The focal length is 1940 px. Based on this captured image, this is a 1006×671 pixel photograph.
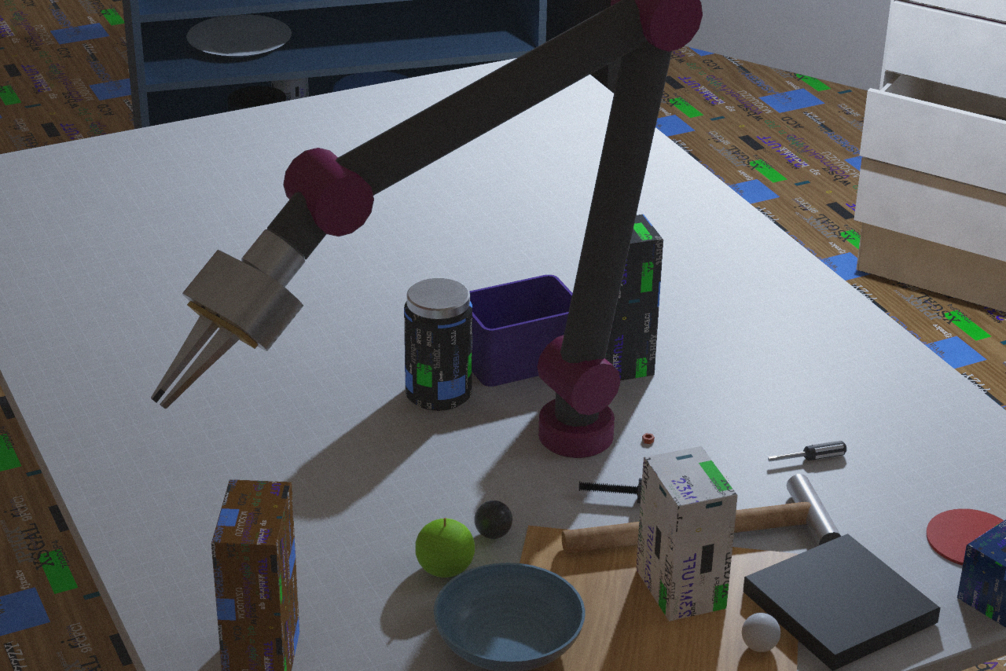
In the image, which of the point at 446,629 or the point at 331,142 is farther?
the point at 331,142

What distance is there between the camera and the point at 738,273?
104.79 inches

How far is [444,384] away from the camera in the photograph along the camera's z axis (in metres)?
2.341

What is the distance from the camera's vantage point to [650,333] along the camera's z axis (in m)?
2.406

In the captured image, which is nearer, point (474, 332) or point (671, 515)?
point (671, 515)

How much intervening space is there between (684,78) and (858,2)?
0.450 meters

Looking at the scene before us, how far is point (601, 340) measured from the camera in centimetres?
223.1

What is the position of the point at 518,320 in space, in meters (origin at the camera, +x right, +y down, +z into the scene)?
(0.020, -0.019, 2.502)

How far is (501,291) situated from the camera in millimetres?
2467

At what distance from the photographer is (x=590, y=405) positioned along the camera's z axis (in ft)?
7.402

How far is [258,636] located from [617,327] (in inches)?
27.36

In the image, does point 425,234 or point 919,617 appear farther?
point 425,234

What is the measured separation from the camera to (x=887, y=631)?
199.7cm

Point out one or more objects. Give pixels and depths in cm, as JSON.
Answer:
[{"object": "screwdriver", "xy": [816, 452], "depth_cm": 228.1}, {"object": "box", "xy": [685, 533], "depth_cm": 198.0}]

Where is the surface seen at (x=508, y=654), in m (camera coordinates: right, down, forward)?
(0.006, 0.327, 1.984)

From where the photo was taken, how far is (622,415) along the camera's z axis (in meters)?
2.366

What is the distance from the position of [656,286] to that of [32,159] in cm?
107.4

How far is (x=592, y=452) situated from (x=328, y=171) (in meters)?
0.515
